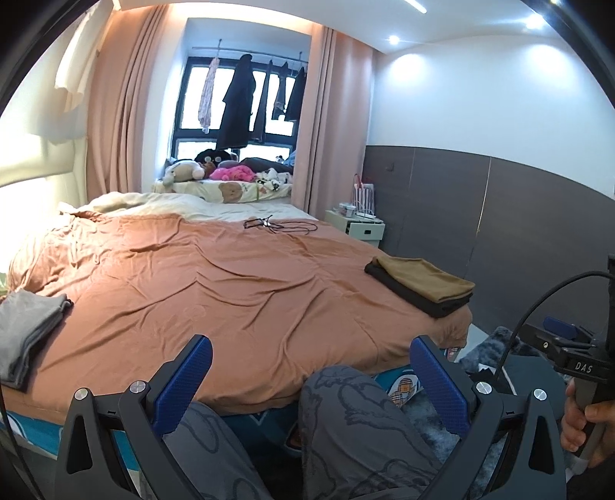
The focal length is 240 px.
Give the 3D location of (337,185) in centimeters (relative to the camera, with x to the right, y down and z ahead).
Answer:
(25.9, -73.6, 208.5)

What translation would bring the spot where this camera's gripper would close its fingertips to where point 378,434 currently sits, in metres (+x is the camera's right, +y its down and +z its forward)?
(0.088, 0.180, 0.105)

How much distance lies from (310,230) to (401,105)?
1584 mm

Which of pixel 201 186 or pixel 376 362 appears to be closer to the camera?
pixel 376 362

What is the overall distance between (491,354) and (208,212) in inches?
73.04

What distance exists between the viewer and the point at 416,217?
175.4 cm

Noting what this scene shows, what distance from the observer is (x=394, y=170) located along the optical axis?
1885 millimetres

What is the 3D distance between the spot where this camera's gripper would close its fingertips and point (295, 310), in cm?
43.5

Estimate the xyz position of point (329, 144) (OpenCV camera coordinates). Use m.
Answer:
(0.176, -1.063, 1.891)

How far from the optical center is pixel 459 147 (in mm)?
1298

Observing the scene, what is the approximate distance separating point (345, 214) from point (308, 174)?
456 millimetres

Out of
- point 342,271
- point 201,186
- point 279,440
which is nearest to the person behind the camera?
point 279,440

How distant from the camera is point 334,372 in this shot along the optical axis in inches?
13.75

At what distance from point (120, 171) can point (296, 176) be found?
1.47 metres

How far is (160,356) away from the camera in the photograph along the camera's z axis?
1.150ft

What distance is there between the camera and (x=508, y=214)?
41.87 inches

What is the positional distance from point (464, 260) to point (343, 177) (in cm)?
128.2

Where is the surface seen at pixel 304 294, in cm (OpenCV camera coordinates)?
(-1.3, 7.7, 63.6)

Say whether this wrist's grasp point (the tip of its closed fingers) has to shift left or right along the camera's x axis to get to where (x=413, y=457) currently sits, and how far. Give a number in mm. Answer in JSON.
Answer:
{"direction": "right", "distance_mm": 127}

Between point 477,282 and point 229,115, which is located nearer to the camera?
point 477,282

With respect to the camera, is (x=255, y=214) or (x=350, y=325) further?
(x=255, y=214)

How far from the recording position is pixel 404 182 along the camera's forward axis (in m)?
1.81

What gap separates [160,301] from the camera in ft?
1.67

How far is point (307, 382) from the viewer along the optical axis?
14.12 inches

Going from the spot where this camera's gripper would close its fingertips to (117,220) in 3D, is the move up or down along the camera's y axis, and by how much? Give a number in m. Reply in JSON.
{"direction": "up", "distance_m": 0.265}

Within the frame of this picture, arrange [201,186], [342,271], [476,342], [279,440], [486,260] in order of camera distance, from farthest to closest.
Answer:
[201,186], [486,260], [476,342], [342,271], [279,440]

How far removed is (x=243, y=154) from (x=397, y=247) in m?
1.94
